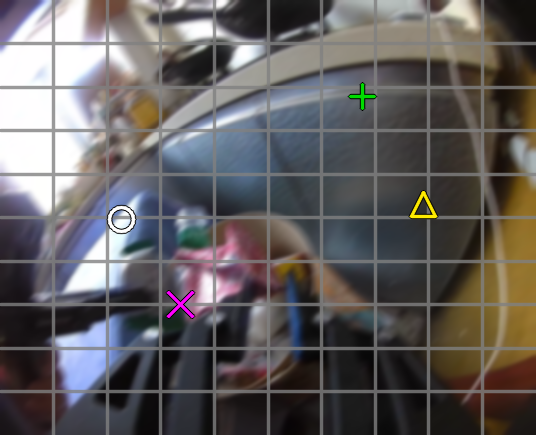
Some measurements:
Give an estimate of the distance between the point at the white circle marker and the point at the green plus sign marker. 50.6 centimeters.
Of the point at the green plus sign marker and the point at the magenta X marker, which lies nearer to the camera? The point at the magenta X marker.
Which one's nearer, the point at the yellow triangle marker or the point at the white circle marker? The point at the yellow triangle marker.
